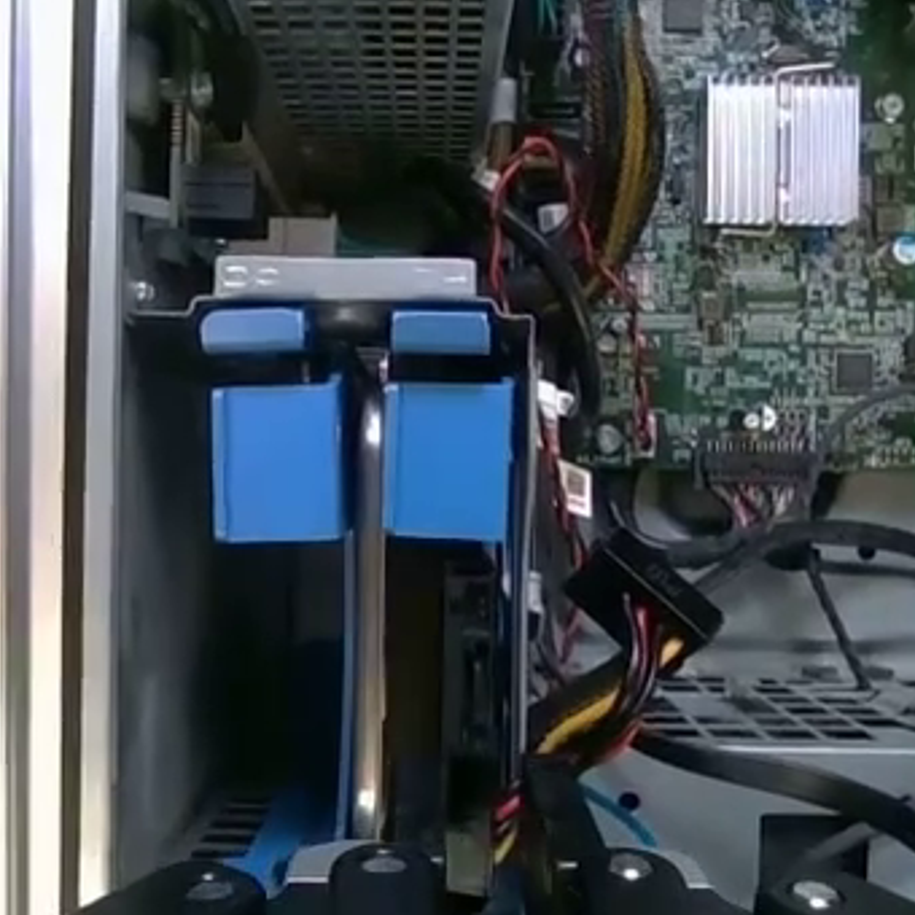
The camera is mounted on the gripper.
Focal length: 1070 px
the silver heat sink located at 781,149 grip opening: 4.5 centimetres.
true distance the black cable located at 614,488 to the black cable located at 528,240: 10.5 centimetres.
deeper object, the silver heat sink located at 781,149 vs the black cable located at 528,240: The silver heat sink.
